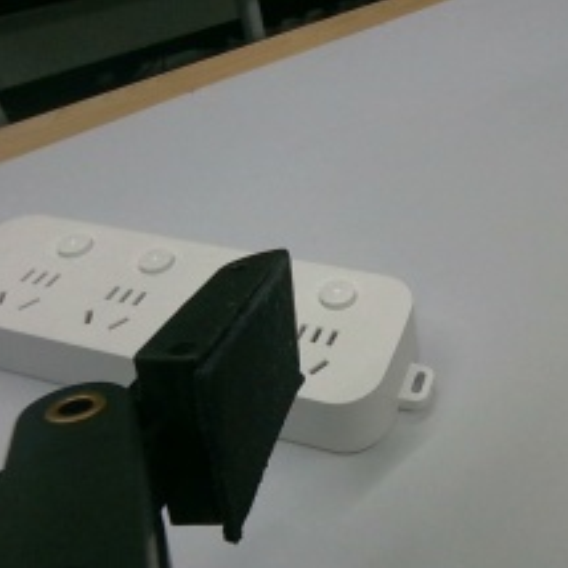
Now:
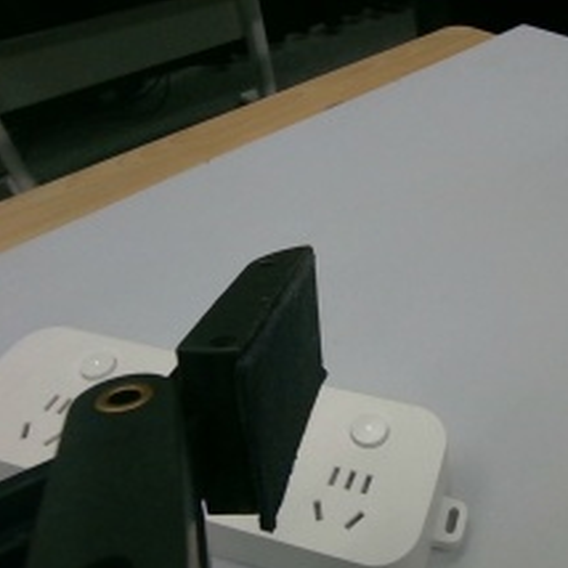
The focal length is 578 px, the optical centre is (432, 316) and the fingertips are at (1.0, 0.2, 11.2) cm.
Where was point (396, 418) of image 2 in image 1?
[364, 283]
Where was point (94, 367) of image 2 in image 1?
[70, 246]
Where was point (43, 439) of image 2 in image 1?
[19, 304]
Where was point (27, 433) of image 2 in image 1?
[3, 300]
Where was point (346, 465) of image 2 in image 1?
[313, 323]
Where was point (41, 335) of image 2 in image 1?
[17, 223]
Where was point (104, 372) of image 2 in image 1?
[80, 251]
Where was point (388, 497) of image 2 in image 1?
[353, 348]
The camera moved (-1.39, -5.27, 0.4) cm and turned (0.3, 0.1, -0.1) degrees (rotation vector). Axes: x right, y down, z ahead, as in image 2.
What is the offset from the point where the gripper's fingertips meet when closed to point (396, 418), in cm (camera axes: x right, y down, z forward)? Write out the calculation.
Same point in image 1: (364, 283)
Lens distortion: small
Without the rotation = (364, 283) rotated by (-0.3, -0.1, 0.1) degrees = (363, 286)
Shift in y = 286 − 418 = -132 px
Pixels from centre = 286 − 316 = -30 px
Depth = (focal length × move down − pixels from centre × move ahead) / shift = (578 × (-5.27) − (-30) × 0.4) / (-132) = (-3046.06 − (-12)) / (-132) = -3034.06 / (-132) = 23.0 cm
Right of the camera = (x − centre x) × depth / focal length = (396 − 432) × 23.0 / 578 = -1.4 cm
Down from the camera = (y − centre y) × depth / focal length = (418 − 316) × 23.0 / 578 = 4.1 cm
Offset = (right, down, depth) − fingertips = (-1.4, 4.1, 23.0) − (1.0, 0.2, 11.2) = (-2.4, 3.9, 11.8) cm
Between the fingers? no
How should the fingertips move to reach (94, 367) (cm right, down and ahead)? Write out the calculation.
Same point in image 1: (70, 246)
Lens distortion: small
Without the rotation = (70, 246) rotated by (-0.3, -0.1, 0.1) degrees = (69, 248)
Shift in y = 248 − 367 = -119 px
Pixels from centre = 248 − 316 = -68 px
Depth = (focal length × move down − pixels from centre × move ahead) / shift = (578 × (-5.27) − (-68) × 0.4) / (-119) = (-3046.06 − (-27.2)) / (-119) = -3018.86 / (-119) = 25.4 cm
Right of the camera ≈ -15.0 cm
Down from the camera ≈ 2.3 cm
Offset = (right, down, depth) − fingertips = (-15.0, 2.3, 25.4) − (1.0, 0.2, 11.2) = (-16.0, 2.1, 14.2) cm
Between the fingers? no
